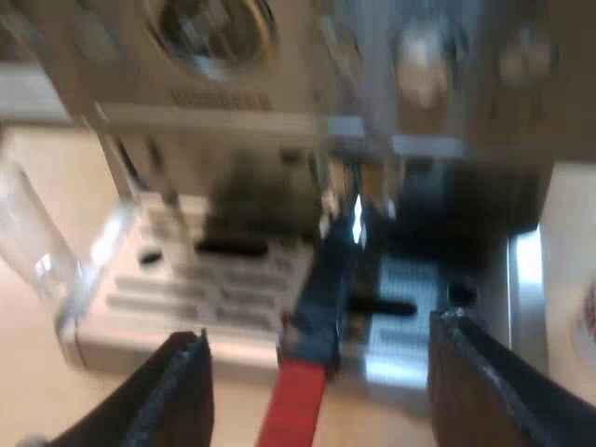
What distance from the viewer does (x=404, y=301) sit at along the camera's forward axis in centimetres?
37.2

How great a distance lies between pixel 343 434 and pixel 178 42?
0.276 m

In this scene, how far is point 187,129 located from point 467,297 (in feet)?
0.725

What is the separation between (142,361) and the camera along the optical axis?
15.36 inches

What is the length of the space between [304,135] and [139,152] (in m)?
0.219

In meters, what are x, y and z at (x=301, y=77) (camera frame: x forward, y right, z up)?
(0.203, -0.002, 0.056)

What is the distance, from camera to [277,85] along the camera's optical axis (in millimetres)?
207

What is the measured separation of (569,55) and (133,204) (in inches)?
13.77

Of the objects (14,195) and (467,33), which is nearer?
(467,33)

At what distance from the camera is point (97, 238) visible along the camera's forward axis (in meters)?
0.504

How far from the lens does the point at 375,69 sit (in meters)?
0.194

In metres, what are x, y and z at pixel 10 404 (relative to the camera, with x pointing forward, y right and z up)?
(0.414, -0.213, -0.124)

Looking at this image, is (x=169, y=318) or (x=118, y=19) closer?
(x=118, y=19)

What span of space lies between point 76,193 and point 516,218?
0.392m

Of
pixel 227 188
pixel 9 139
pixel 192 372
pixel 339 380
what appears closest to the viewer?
pixel 192 372

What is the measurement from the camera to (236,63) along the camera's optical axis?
20.4cm

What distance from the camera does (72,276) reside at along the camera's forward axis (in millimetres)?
471

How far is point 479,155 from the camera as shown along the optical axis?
0.701 feet

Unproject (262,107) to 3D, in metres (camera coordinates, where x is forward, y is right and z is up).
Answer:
(0.217, -0.017, 0.048)

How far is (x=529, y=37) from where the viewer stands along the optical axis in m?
0.175

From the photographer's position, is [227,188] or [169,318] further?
[227,188]

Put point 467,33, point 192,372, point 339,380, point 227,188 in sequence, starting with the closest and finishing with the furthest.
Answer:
point 192,372 < point 467,33 < point 339,380 < point 227,188

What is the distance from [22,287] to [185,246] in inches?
6.43
